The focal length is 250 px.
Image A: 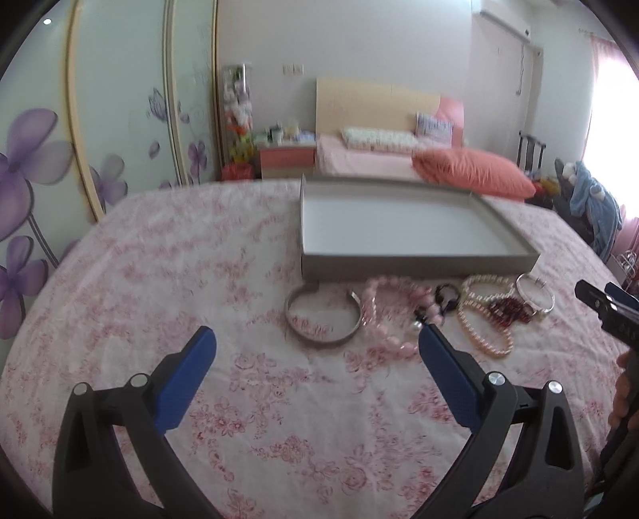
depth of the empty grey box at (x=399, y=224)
33.4 centimeters.
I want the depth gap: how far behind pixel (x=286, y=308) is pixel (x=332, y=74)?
150.6 centimeters.
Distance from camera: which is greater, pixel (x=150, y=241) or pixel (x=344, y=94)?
Pixel (x=344, y=94).
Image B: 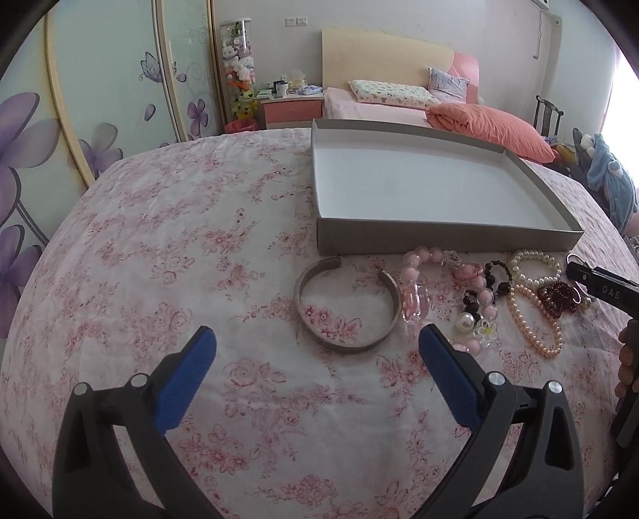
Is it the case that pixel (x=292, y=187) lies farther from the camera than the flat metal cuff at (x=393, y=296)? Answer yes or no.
Yes.
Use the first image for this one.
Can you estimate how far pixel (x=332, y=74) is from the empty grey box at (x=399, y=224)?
211.1 centimeters.
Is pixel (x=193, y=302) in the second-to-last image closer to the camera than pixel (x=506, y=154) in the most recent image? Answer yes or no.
Yes.
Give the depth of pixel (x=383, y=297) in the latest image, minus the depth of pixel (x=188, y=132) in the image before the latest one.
-118.6 centimeters.
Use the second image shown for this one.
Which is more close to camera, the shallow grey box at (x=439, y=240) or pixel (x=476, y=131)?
The shallow grey box at (x=439, y=240).
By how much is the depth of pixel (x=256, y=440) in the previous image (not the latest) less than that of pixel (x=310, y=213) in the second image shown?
8.6 centimeters.
